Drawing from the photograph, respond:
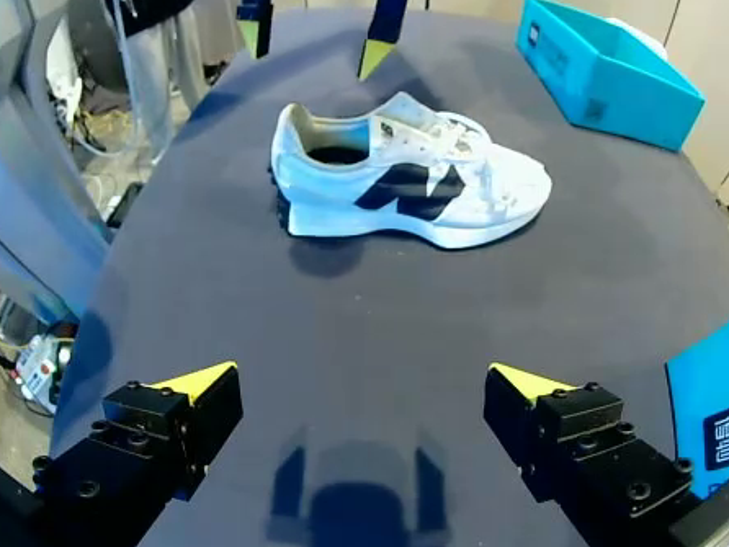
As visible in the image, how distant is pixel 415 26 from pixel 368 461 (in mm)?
875

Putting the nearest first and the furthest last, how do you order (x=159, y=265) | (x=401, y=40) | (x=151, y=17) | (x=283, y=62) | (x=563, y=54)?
(x=159, y=265)
(x=563, y=54)
(x=283, y=62)
(x=401, y=40)
(x=151, y=17)

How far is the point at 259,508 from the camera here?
21.5 centimetres

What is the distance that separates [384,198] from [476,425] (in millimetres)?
210

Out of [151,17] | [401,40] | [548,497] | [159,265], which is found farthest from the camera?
[151,17]

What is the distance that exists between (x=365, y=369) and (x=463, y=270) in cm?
13.4

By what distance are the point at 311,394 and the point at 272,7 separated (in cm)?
31.2

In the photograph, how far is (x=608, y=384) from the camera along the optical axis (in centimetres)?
25.6

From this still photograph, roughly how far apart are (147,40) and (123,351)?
138.8 cm

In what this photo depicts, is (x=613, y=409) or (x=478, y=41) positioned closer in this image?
(x=613, y=409)

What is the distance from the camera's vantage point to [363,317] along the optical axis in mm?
301

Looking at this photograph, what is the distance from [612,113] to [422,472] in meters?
0.594

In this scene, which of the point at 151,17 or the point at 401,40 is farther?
the point at 151,17

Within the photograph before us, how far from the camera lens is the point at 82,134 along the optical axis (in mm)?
1689

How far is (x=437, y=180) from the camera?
11.55 inches

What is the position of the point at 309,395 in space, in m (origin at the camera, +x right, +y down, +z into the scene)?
(-0.044, 0.100, 0.265)

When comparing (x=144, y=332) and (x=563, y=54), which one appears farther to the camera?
(x=563, y=54)

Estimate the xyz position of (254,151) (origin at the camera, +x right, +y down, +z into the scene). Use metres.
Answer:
(-0.148, -0.161, 0.421)

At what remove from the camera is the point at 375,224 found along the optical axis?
1.095 feet

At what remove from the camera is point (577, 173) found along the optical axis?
1.312ft

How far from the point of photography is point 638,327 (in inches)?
11.11

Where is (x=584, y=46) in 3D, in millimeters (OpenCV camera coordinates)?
(351, -349, 371)

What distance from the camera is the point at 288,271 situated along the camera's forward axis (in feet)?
1.068
